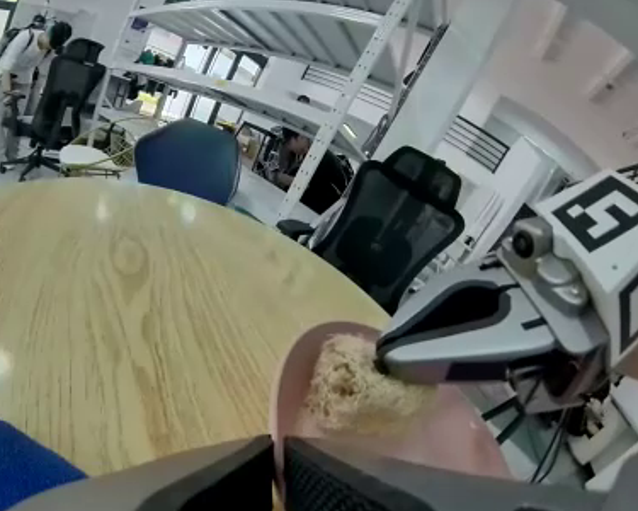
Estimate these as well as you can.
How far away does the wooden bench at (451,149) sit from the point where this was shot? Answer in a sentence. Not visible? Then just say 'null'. null
